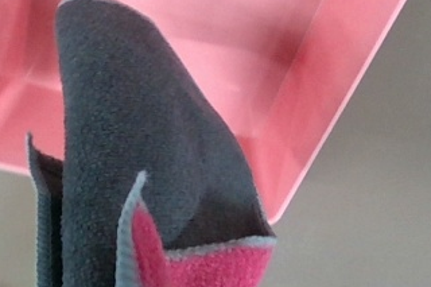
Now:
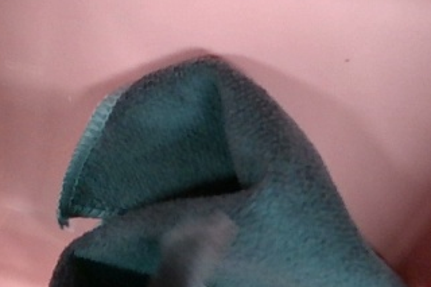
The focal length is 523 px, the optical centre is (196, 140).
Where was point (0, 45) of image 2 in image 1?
out of view
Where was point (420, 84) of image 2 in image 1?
out of view
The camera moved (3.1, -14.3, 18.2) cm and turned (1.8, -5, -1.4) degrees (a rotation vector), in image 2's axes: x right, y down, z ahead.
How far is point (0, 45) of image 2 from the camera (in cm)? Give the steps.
Same point in image 1: out of view, so can't triangulate
Estimated depth: about 17.2 cm
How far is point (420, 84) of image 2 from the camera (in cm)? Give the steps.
Same point in image 1: out of view, so can't triangulate
Estimated depth: about 16.7 cm
